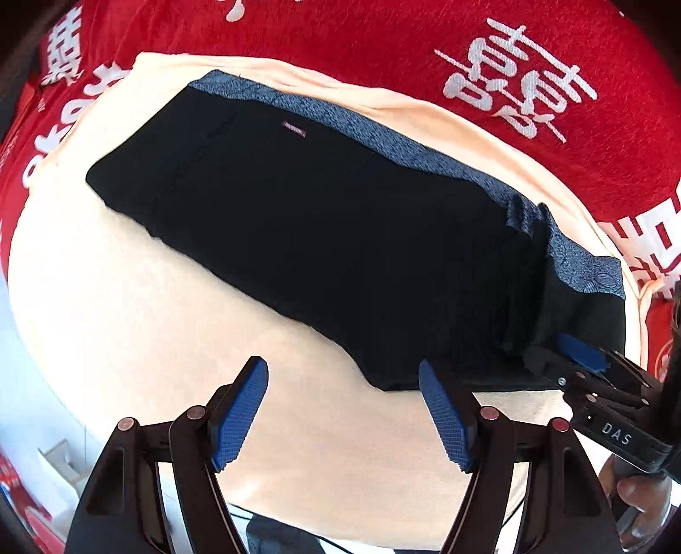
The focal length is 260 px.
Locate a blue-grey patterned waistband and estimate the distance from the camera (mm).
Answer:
(404, 145), 219 mm

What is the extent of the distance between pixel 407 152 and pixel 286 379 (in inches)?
8.77

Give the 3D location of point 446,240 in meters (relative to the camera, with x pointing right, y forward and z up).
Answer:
(0.087, 0.206, 0.042)

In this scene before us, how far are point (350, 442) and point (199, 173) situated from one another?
0.242 meters

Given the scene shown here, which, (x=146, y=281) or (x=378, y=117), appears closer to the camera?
(x=146, y=281)

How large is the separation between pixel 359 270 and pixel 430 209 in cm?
9.0

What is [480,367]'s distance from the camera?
0.181 m

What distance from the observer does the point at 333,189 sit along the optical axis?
207 millimetres

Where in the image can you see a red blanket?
(341, 43)

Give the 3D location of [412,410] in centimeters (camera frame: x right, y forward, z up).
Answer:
(5.2, 17.7, -8.9)

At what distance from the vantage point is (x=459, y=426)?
69mm

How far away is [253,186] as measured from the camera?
0.188 m

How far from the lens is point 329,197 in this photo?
20.4 cm

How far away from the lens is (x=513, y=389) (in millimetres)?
179

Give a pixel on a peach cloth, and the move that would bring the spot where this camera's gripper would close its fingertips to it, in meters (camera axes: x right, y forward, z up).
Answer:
[128,320], offset (-0.178, 0.033, 0.010)

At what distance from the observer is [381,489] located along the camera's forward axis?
16.3cm

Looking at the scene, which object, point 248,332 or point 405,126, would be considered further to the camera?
point 405,126

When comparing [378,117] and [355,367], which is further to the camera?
[378,117]

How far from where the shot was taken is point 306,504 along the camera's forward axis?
155 millimetres

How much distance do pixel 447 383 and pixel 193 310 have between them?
0.581 ft
